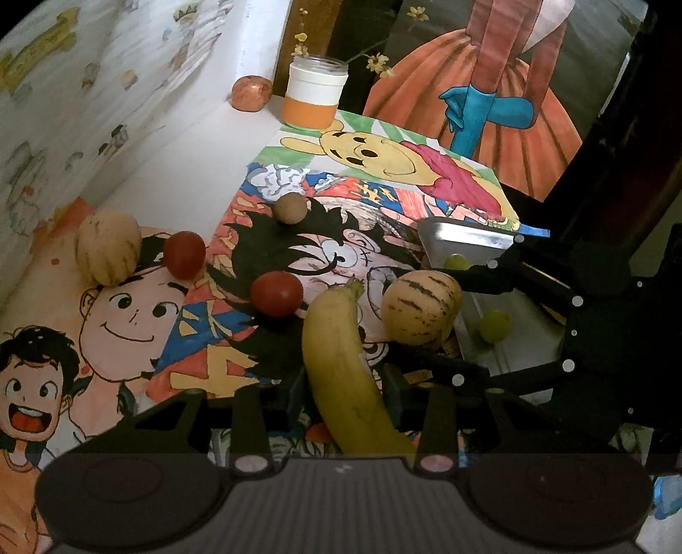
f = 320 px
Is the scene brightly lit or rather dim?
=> The scene is rather dim, with dark areas on the right side.
I'm wondering how far the small brown fruit seen at column 291, row 208 is from the orange-and-white jar seen at column 314, row 96. A rough figure will do.
=> around 9 in
what depth is the yellow banana seen at column 341, row 375 at
A rough figure will do.
=> around 6 in
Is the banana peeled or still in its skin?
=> The banana is still in its skin.
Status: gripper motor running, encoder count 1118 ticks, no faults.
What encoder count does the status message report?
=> 1118 ticks
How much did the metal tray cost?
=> The photo gives no way to tell what the tray cost.
Estimate the distance from the camera to the metal tray seen at column 465, row 237. A rough figure will do.
=> around 13 in
